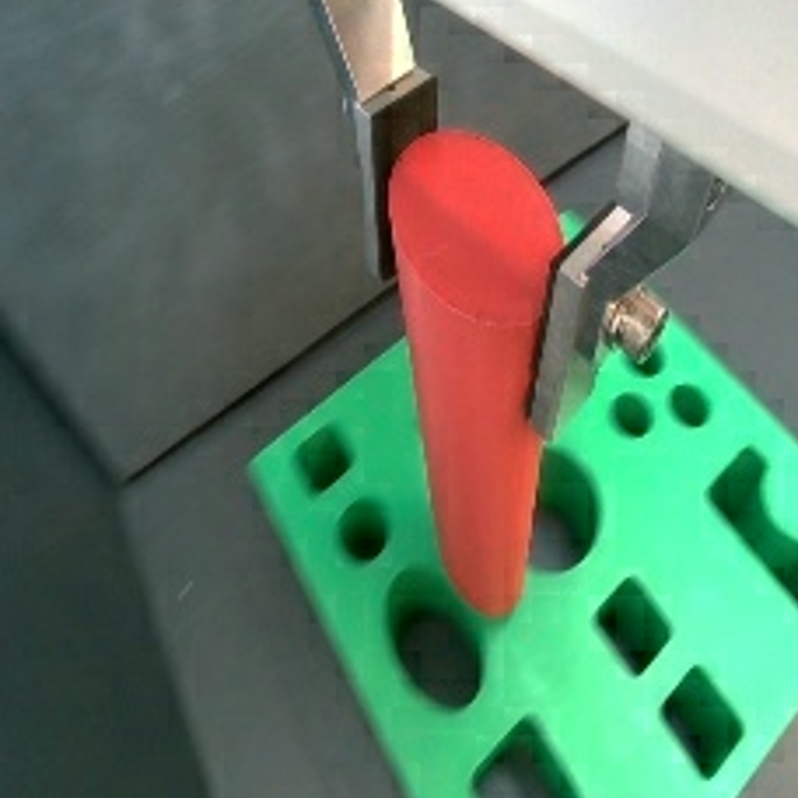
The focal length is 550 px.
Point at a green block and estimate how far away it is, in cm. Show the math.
Position in the image: (642, 684)
Edges: (382, 746), (751, 397)
Size in pixels = √((751 − 382)² + (746 − 397)²) = 508 px
Physical size ≈ 22.8 cm
Depth = focal length × physical size / size in pixels = 550 × 22.8 / 508 = 24.7 cm
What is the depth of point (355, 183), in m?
0.370
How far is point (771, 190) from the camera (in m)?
0.066
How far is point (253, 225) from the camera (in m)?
0.347
